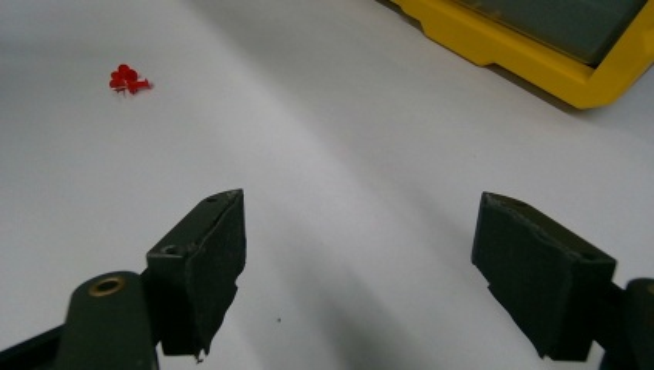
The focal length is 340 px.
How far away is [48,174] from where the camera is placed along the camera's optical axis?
191 mm

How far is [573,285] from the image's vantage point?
6.5 centimetres

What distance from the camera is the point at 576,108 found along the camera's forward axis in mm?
204

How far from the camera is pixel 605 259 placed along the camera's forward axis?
0.211 feet

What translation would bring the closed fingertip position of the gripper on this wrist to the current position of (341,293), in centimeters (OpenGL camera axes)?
(-0.2, -4.1, -3.4)

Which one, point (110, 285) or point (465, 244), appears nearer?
point (110, 285)

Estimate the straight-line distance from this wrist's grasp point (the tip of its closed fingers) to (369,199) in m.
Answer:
0.062

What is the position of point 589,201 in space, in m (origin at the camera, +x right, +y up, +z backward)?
(0.132, -0.008, -0.166)

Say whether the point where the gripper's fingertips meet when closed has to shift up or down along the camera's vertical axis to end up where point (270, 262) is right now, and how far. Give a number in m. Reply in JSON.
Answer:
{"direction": "down", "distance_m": 0.030}

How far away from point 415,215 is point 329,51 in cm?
14.5

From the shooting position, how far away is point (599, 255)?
0.066 meters

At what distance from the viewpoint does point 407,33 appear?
0.255 meters

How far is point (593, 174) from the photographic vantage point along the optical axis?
175mm

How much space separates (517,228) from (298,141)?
0.138 meters

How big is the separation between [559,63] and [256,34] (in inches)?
8.21

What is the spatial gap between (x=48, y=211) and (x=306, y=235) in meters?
0.139

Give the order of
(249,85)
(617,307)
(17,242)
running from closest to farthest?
(617,307)
(17,242)
(249,85)

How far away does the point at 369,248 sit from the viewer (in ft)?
0.516

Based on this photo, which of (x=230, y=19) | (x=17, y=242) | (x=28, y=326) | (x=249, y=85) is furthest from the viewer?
(x=230, y=19)

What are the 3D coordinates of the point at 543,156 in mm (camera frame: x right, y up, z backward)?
(120, 16, -184)

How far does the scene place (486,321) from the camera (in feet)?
0.449

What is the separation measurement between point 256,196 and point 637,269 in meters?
0.177

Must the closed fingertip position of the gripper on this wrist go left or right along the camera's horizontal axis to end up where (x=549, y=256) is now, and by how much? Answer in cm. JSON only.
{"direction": "right", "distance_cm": 3.8}

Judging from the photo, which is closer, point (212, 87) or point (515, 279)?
point (515, 279)

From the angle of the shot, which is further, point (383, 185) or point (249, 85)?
point (249, 85)

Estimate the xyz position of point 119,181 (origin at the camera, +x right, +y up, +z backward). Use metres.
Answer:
(-0.116, 0.002, -0.187)

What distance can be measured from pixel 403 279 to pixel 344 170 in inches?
2.60
